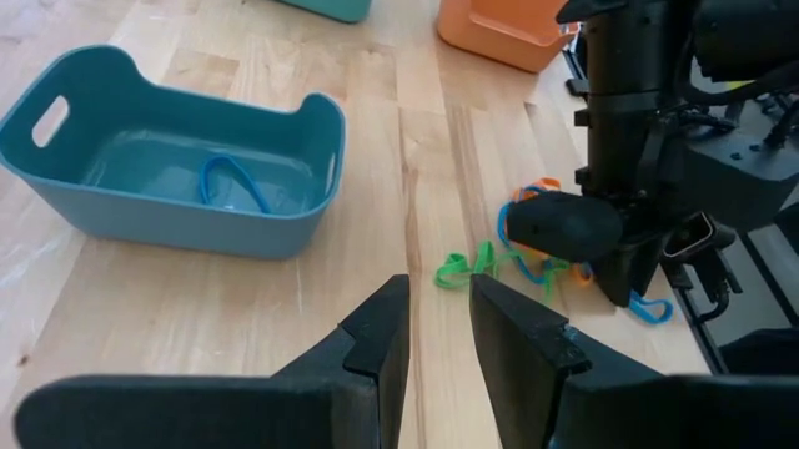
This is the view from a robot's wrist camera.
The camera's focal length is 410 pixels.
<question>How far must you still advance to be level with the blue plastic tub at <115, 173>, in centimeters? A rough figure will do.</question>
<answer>~15 centimeters.</answer>
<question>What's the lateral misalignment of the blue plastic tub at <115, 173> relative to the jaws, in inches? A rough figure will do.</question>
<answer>Left 7 inches.</answer>
